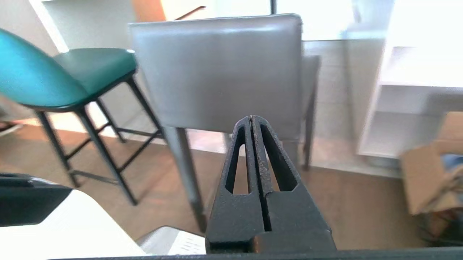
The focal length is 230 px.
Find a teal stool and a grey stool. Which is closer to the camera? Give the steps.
Teal stool: at (53, 84), depth: about 74.3 cm
Grey stool: at (225, 66), depth: about 45.5 cm
Compare the depths: 45.5 < 74.3
Closer to the camera: grey stool
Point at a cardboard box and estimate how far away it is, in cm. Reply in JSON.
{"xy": [433, 185], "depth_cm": 73.4}
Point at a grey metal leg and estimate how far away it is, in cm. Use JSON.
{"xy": [174, 134], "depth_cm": 65.6}
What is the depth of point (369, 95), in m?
0.911
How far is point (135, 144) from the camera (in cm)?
149.4
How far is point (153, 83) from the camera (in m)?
0.543
